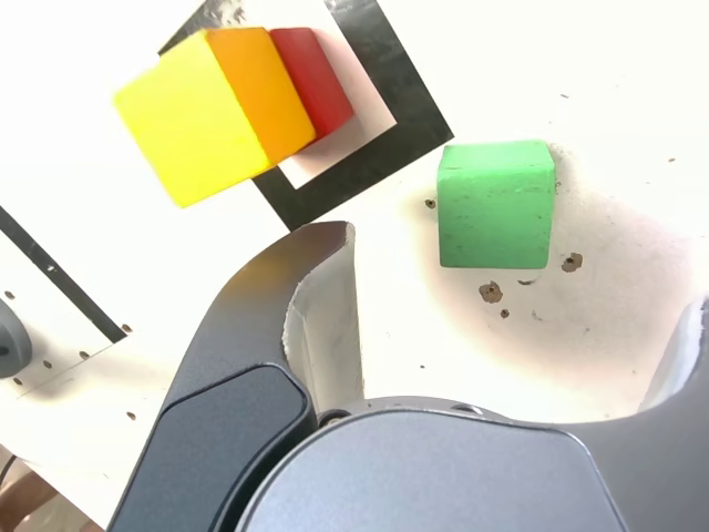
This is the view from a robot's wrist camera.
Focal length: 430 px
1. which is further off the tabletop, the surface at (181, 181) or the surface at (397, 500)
It's the surface at (397, 500).
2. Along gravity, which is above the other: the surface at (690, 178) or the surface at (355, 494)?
The surface at (355, 494) is higher.
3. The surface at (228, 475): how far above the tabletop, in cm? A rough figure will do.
It's 16 centimeters up.
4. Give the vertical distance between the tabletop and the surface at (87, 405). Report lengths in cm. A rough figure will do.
Its height is 0 centimeters.
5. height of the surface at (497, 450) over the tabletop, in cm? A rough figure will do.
Its height is 16 centimeters.
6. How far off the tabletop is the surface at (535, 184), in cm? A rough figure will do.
It's 4 centimeters up.
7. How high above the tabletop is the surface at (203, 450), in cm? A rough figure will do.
It's 16 centimeters up.
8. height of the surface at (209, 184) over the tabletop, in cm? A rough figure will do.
Its height is 8 centimeters.
